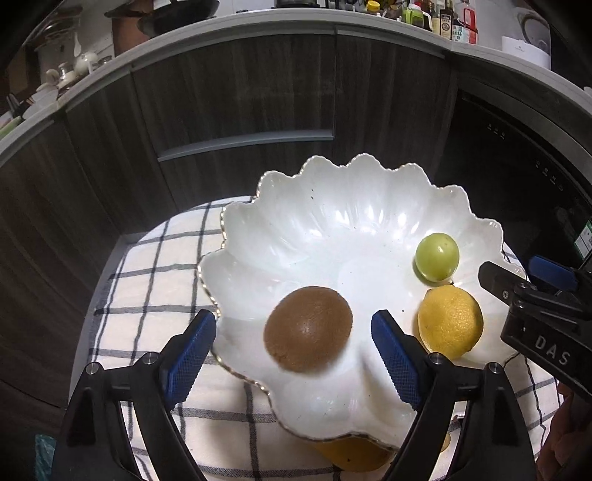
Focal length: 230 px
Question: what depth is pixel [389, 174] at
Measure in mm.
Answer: 251mm

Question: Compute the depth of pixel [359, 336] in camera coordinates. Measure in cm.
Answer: 18.0cm

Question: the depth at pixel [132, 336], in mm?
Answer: 185mm

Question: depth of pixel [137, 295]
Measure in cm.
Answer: 21.9cm

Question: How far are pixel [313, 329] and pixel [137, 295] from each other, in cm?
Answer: 21.3cm

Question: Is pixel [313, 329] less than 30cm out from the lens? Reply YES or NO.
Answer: YES

